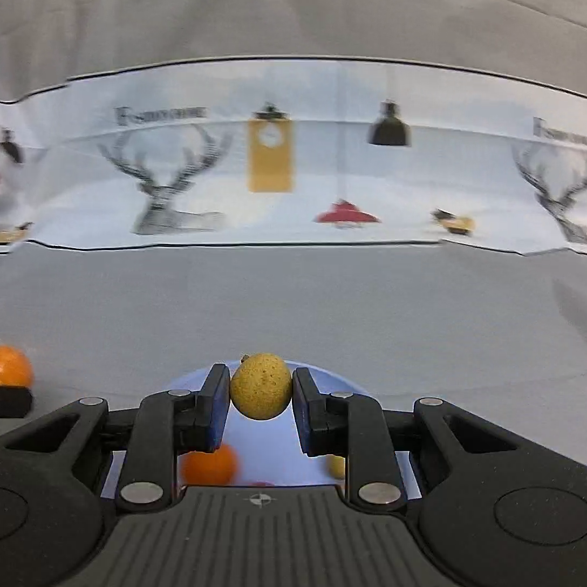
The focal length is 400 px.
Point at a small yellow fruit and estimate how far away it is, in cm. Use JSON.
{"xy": [260, 386], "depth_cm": 12.9}
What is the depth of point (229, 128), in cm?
53.8
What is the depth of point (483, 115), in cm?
48.7
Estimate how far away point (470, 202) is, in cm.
52.9
